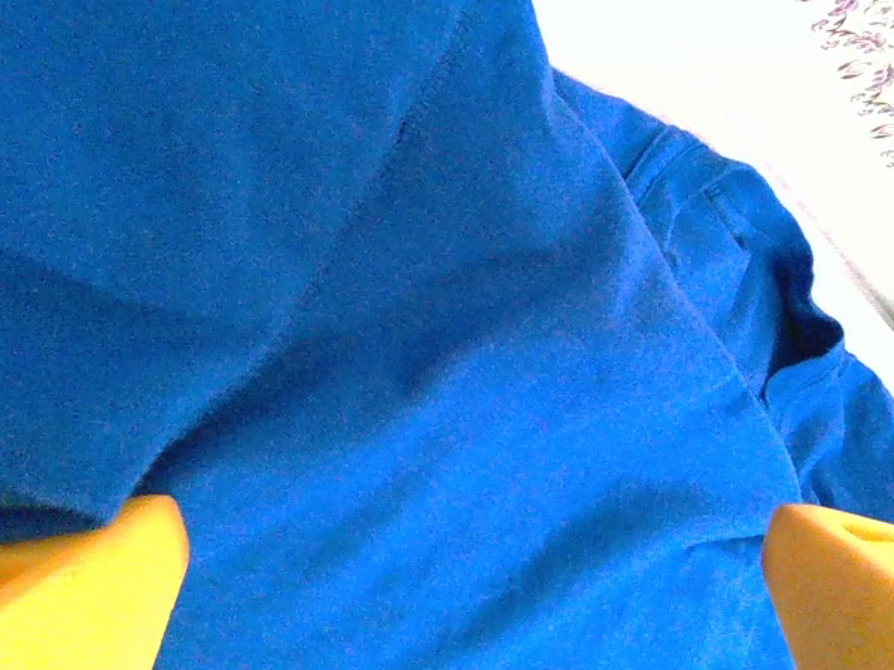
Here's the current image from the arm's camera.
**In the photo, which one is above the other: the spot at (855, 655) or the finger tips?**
the finger tips

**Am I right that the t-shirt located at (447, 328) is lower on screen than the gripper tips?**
no

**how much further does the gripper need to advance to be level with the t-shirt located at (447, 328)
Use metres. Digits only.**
0.063

